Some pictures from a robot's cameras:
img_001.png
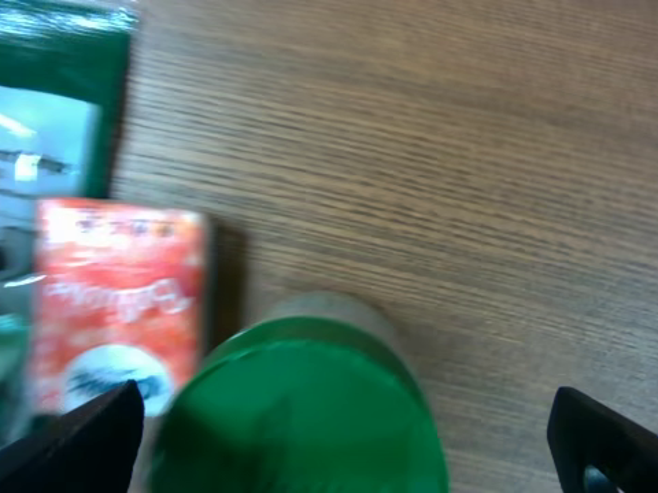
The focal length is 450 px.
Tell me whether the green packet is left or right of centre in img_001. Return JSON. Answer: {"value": "left"}
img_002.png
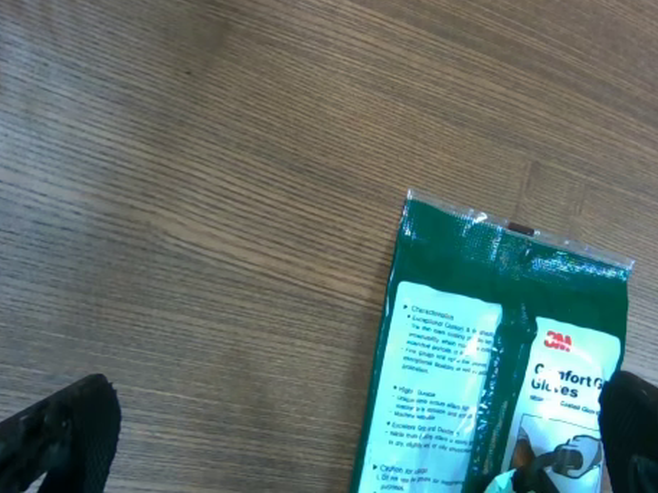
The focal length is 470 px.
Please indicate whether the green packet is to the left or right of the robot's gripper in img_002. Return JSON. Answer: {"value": "right"}
